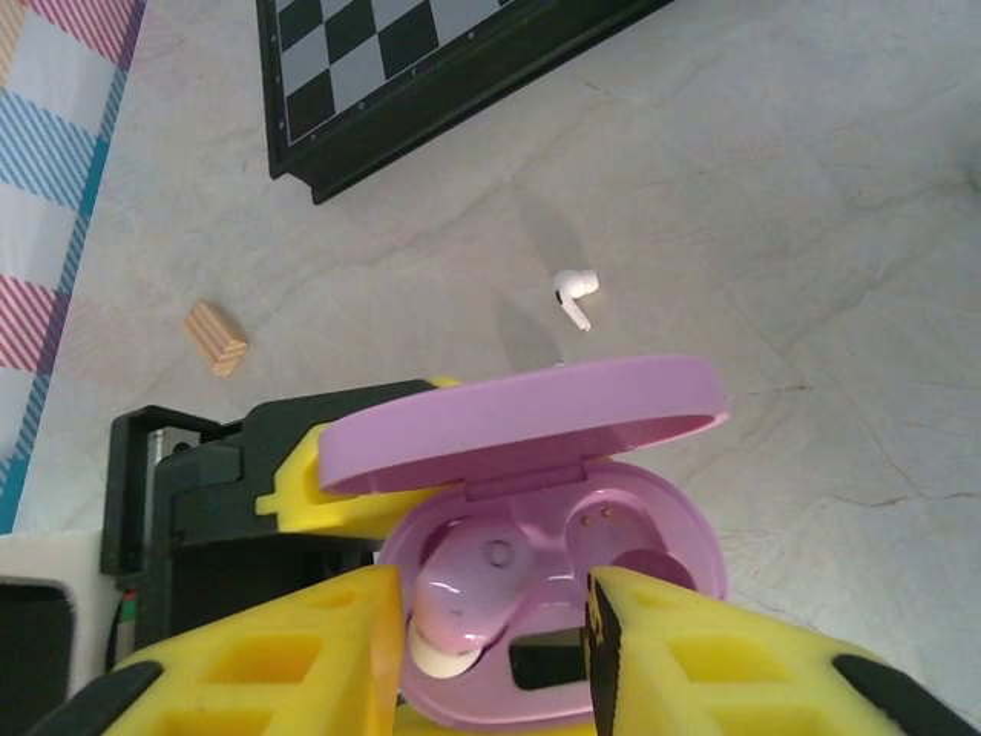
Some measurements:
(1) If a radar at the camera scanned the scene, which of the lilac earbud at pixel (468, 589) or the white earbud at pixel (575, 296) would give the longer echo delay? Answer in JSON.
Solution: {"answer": "the white earbud"}
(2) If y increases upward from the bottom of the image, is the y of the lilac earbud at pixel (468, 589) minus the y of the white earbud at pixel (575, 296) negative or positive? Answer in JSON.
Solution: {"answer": "negative"}
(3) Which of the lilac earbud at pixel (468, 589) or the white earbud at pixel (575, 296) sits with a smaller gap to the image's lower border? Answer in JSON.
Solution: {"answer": "the lilac earbud"}
